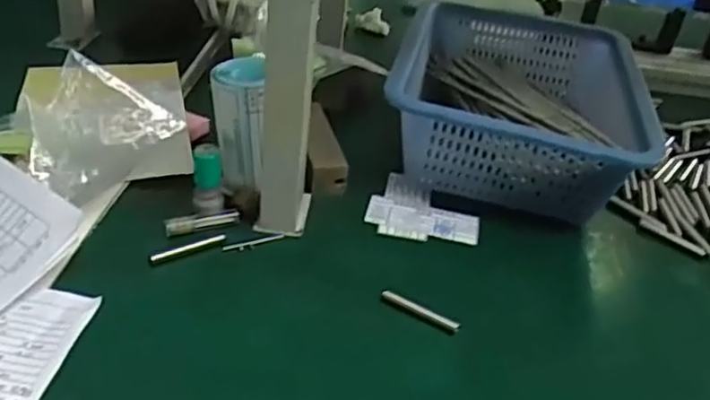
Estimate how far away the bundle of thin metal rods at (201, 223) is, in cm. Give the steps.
Edges: (164, 228), (239, 215)
True span ≈ 5.9 cm
Span in pixels = √((239 − 164)² + (228 − 215)²) = 76 px
Focal length ≈ 670 px
Distance from the camera = focal length × true span ÷ span in pixels = 670 × 5.9 ÷ 76 = 52.0 cm
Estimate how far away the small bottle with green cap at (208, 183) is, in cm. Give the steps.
Edges: (208, 143), (208, 215)
True span ≈ 5.6 cm
Span in pixels = 215 − 143 = 72 px
Distance from the camera = focal length × true span ÷ span in pixels = 670 × 5.6 ÷ 72 = 52.1 cm
